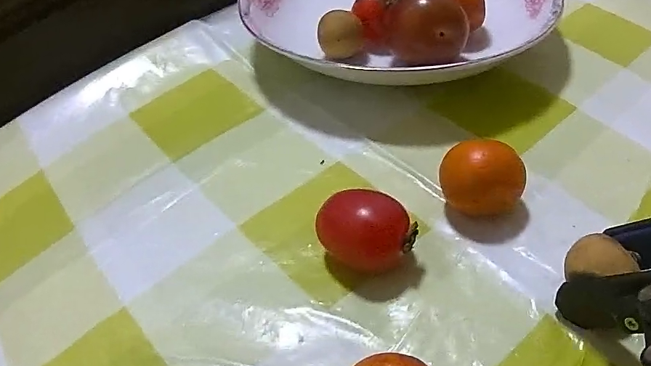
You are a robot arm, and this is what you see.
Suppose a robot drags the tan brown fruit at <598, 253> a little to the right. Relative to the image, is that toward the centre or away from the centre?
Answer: away from the centre
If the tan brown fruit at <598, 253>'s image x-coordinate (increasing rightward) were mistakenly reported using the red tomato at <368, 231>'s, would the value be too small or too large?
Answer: too small
